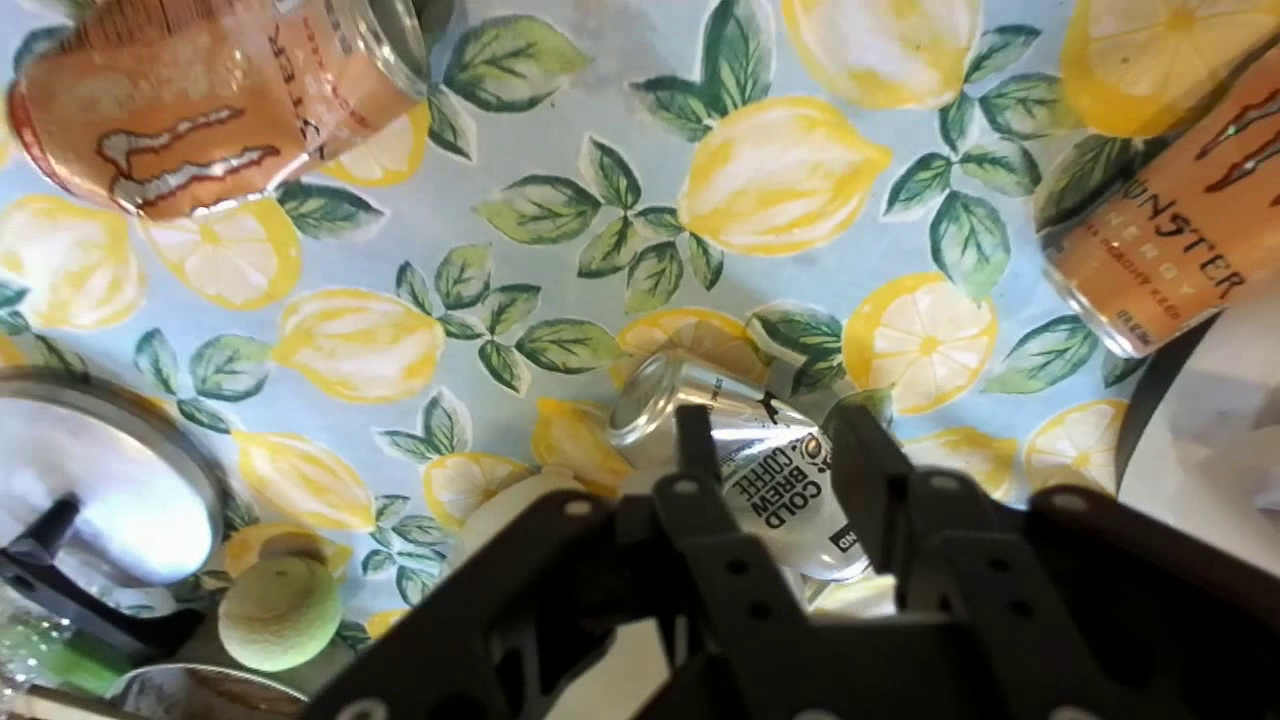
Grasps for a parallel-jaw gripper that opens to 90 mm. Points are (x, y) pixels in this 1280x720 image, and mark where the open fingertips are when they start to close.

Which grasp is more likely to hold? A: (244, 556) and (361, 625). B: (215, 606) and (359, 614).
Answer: B

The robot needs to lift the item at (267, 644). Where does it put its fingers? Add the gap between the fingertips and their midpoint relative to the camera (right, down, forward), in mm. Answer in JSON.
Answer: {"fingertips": [[211, 603], [356, 612]], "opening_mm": 90, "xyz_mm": [-221, 148, 449]}

